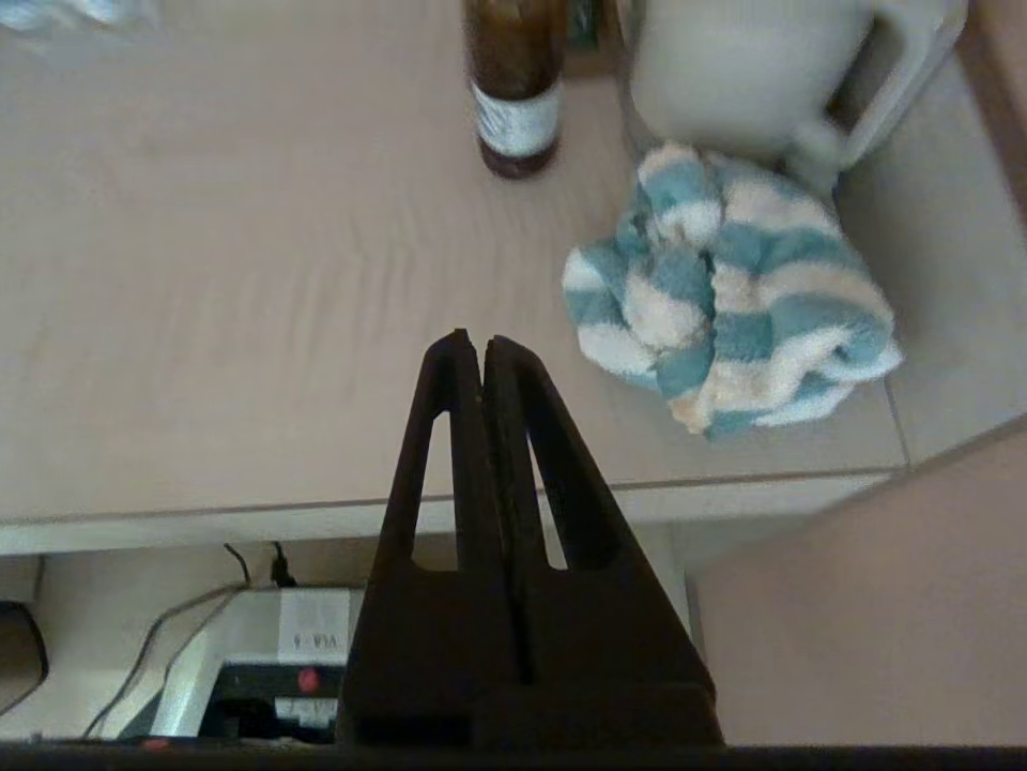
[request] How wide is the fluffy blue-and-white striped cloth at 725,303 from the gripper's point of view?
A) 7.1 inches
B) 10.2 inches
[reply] A) 7.1 inches
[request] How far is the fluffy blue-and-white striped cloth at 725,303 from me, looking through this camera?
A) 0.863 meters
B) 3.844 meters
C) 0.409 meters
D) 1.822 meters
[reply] C) 0.409 meters
